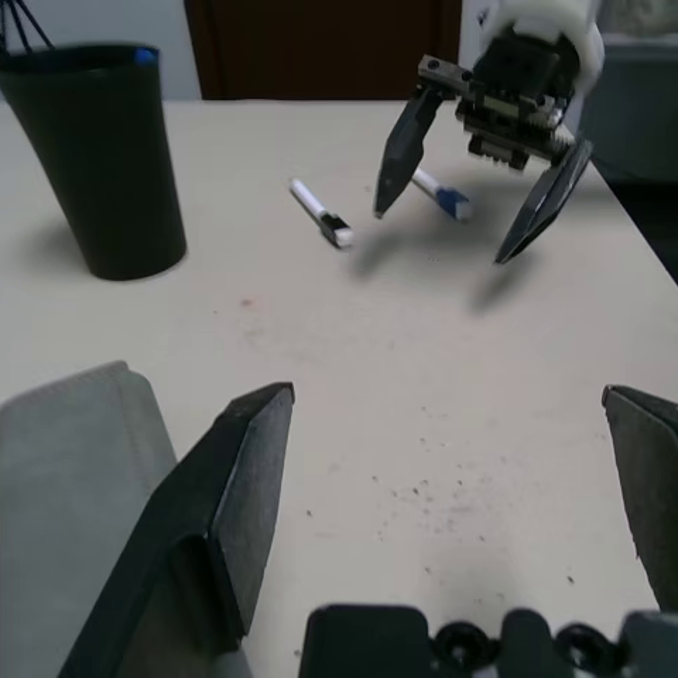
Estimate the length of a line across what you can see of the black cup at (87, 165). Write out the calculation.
Physical size ≈ 12.9 cm
Endpoints: (70, 47), (104, 278)
Size in the image = √((104 − 70)² + (278 − 47)²) = 233 px
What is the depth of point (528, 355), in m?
0.270
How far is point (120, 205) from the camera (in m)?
0.296
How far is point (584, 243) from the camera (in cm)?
35.8
